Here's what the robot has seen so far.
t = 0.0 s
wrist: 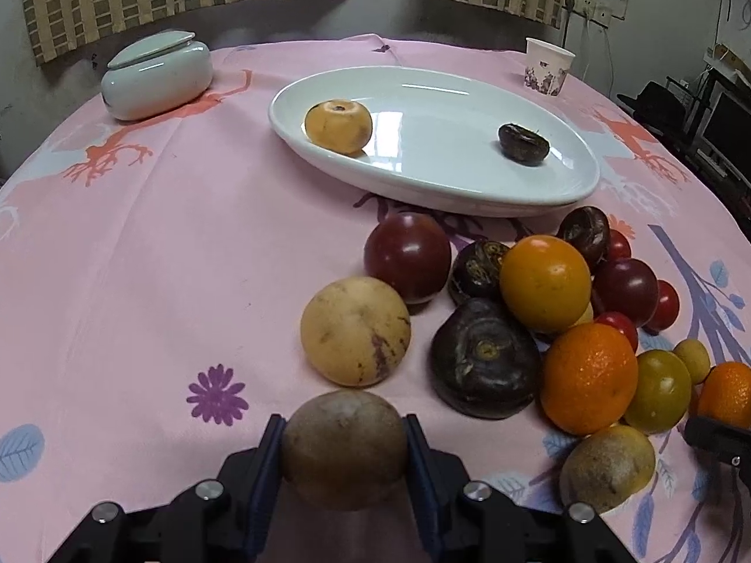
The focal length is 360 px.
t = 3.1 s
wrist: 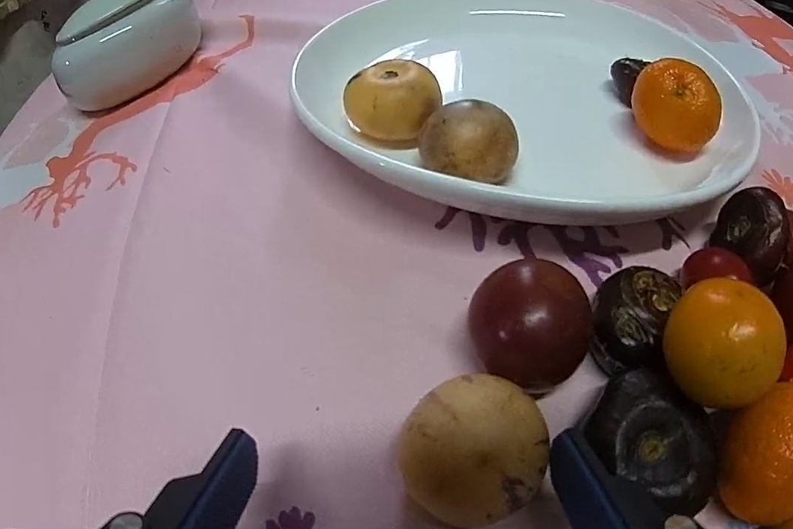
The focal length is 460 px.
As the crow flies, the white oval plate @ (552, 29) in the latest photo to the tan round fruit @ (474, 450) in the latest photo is 30.5 cm.
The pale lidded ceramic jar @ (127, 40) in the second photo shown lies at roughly 25.9 cm from the camera.
